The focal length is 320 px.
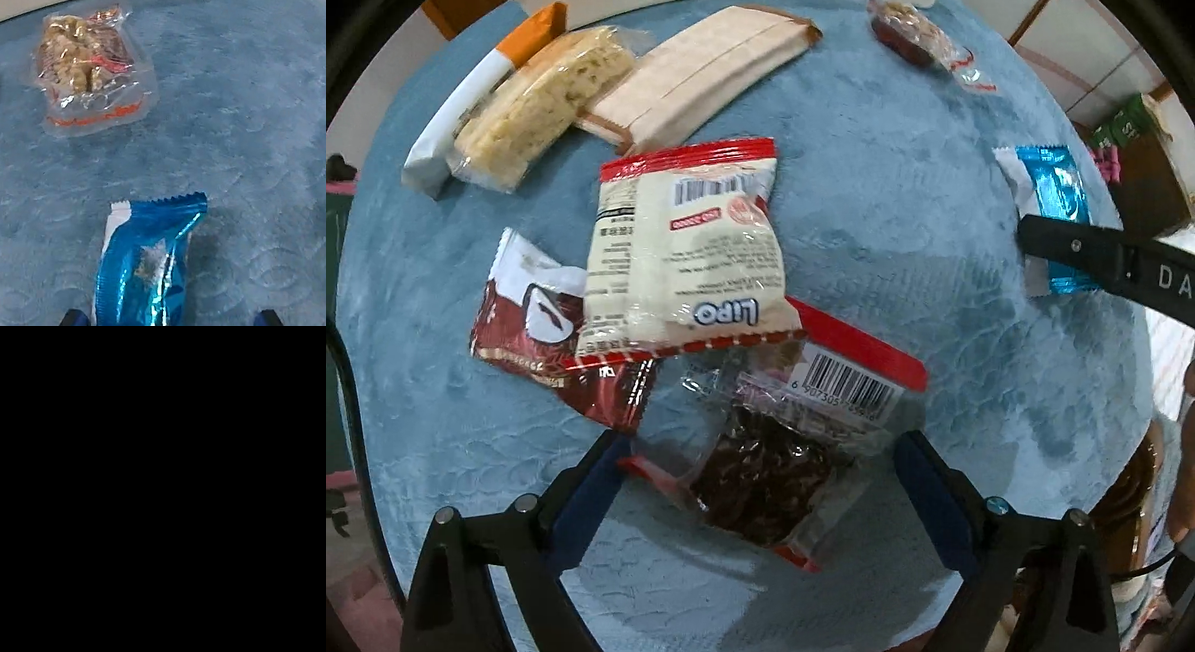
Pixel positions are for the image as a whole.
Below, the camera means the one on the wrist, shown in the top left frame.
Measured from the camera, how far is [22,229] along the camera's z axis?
5.31 inches

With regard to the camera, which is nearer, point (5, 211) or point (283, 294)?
point (283, 294)

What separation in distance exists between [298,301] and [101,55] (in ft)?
0.446

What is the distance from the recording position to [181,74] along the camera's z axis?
155 millimetres

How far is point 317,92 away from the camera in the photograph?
0.465 ft

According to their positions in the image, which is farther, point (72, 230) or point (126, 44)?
point (126, 44)

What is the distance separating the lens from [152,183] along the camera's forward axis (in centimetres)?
13.4

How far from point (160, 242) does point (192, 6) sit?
0.472ft

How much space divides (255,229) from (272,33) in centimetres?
11.0

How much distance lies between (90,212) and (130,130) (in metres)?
0.041

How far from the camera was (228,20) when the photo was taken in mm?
168

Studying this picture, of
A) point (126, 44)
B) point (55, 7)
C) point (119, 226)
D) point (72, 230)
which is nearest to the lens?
point (119, 226)

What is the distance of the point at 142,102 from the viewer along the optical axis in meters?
0.131

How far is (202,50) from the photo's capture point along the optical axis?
160mm

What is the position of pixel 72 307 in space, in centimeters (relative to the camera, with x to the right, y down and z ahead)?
(-3.8, 5.8, 11.8)

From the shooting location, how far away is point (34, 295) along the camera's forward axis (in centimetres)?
12.2

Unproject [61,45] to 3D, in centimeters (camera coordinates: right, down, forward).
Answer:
(-4.8, -5.9, 14.3)

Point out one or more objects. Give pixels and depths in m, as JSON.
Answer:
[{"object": "blue cloth", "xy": [300, 123], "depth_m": 0.136}, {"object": "shiny blue packet", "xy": [149, 305], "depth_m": 0.093}]
